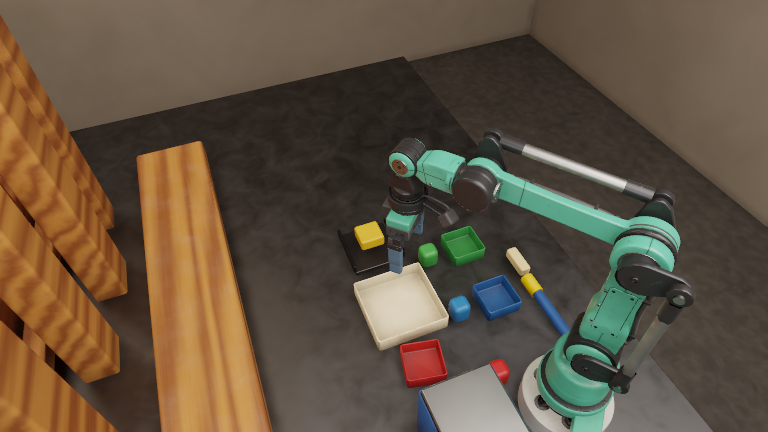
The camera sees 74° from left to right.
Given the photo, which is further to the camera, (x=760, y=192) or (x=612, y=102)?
(x=612, y=102)

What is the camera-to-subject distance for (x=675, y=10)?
2.22m

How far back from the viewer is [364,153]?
4.328 feet

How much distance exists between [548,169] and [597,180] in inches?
73.55

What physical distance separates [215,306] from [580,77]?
2.59m

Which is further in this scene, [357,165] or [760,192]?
[760,192]

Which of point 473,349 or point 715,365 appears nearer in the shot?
point 473,349

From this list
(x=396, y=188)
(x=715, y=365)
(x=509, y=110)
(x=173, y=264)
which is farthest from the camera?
(x=509, y=110)

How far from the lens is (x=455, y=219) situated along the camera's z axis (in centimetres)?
69.5

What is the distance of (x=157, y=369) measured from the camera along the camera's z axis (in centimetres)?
86.8

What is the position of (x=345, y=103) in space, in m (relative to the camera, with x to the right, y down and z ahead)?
(-0.111, -0.323, 1.474)

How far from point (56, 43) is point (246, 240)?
6.056ft

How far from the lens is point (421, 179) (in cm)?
66.1

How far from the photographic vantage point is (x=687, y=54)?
87.47 inches

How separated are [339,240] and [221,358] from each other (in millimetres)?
357

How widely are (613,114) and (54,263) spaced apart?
258.9cm

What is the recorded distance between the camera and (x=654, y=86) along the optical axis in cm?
243.8

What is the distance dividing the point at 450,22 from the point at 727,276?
1.93 m

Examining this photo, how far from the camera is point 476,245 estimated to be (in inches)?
43.03

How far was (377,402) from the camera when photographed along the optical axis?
87.0 centimetres

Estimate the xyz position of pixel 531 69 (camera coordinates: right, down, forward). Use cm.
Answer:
(85.1, -84.5, 296.3)

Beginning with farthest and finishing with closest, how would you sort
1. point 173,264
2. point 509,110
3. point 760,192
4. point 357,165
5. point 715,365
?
point 509,110 → point 760,192 → point 715,365 → point 357,165 → point 173,264

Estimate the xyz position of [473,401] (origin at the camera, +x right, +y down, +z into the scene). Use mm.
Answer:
(127, 262, 726)
